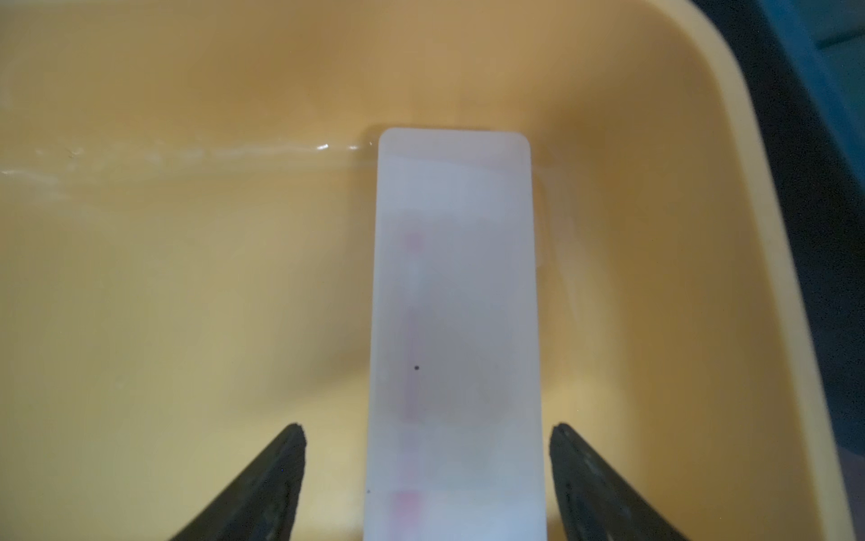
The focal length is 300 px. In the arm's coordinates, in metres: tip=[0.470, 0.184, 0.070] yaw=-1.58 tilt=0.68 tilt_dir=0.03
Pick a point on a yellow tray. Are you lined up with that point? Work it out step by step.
Yellow tray: pixel (188, 280)
Where the gripper would land, going straight down: (428, 423)
Offset right in the image ≈ -0.114 m
Offset up in the image ≈ 0.052 m
Image right, in the arm's axes = (cos(yaw), sin(yaw)) = (cos(-1.58), sin(-1.58)) = (-0.009, -1.000)
Image up, in the arm's axes = (-sin(yaw), cos(yaw)) = (1.000, -0.009)
Move = offset right × image right + offset up × image up = -0.114 × (-0.009, -1.000) + 0.052 × (1.000, -0.009) = (0.053, 0.114) m
Target = tip + move = (0.470, 0.184) + (0.053, 0.114) = (0.523, 0.298) m
Distance to move = √(0.053² + 0.114²) = 0.126 m
Lined up (within 0.02 m)? 0.126 ≥ 0.02, so no
